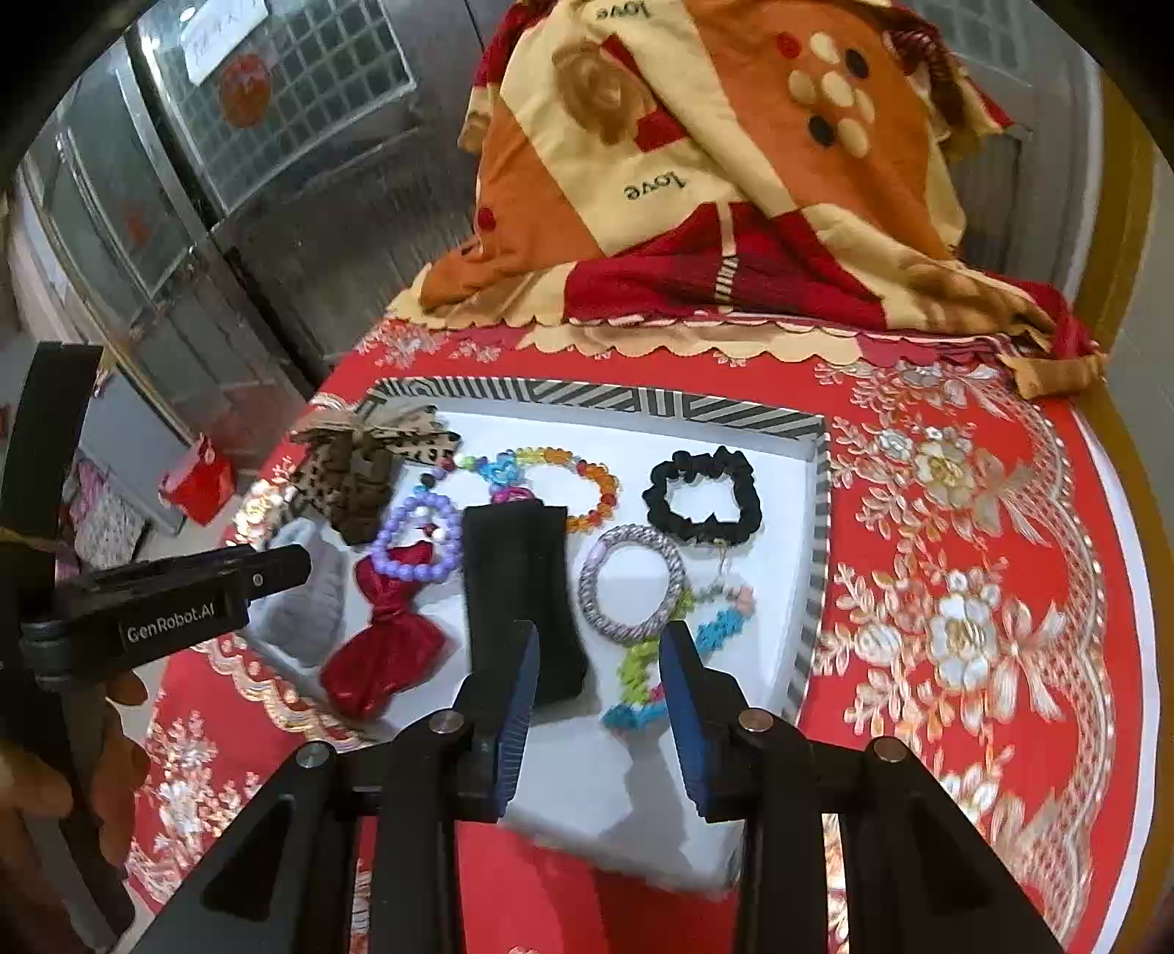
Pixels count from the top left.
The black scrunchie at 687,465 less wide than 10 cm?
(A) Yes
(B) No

(A)

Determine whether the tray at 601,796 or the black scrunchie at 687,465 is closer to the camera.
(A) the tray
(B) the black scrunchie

(A)

